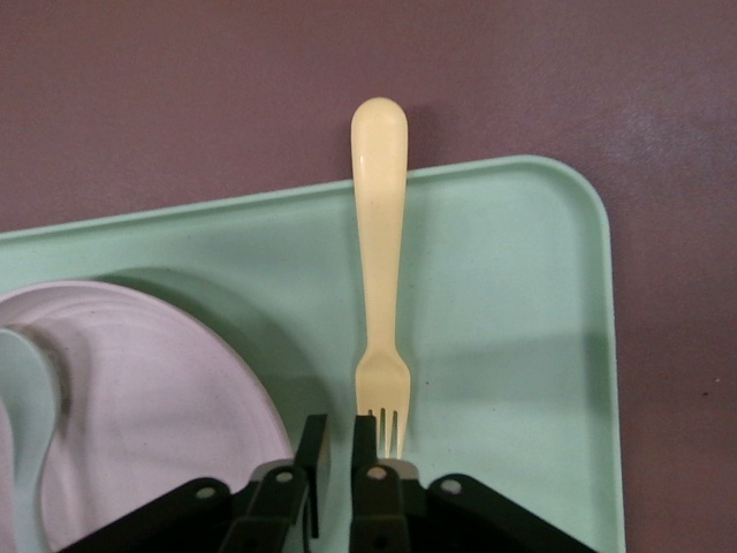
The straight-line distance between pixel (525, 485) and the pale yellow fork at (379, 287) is 0.12 m.
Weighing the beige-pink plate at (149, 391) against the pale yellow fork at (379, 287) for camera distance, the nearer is the pale yellow fork.
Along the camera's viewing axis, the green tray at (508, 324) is 0.20 m out.
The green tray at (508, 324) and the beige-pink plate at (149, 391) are 0.18 m apart.
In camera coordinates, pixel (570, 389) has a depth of 0.20 m.
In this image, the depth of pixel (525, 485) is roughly 0.21 m.
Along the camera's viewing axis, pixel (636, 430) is 0.20 m out.
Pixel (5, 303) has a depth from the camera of 0.21 m.
